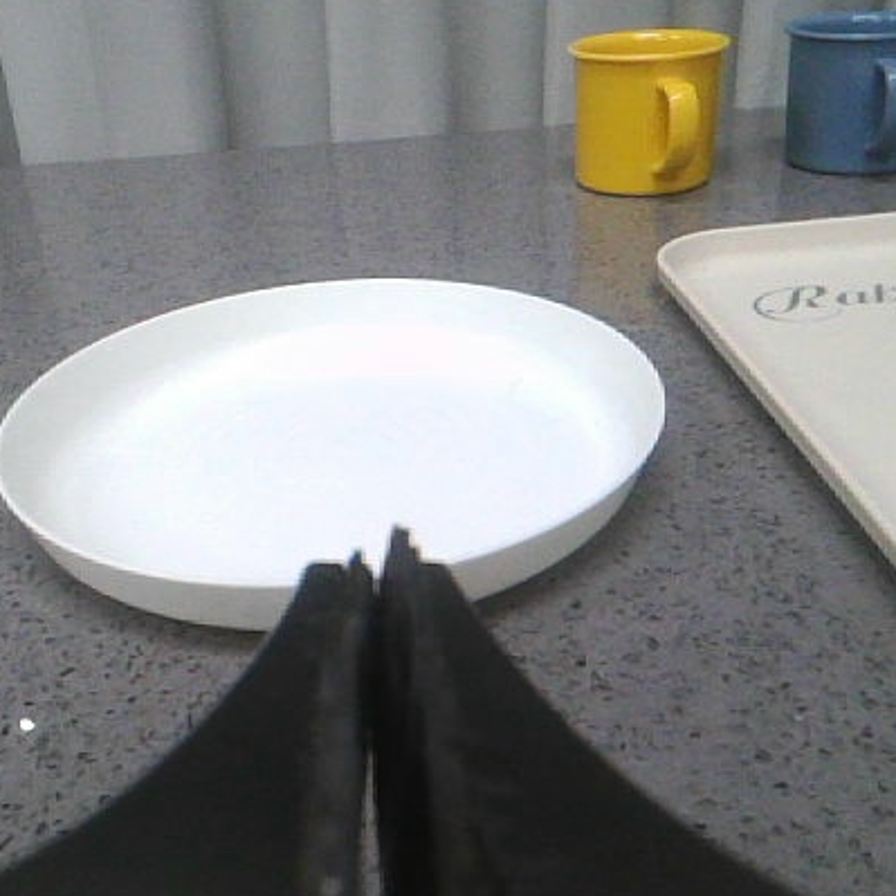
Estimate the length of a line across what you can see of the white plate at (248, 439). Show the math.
Real span ≈ 17.4 cm
Edge pixels: (2, 496), (662, 401)
Span in the image = √((662 − 2)² + (496 − 401)²) = 667 px
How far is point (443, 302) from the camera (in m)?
0.388
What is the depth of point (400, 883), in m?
0.086
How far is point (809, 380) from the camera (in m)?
0.337
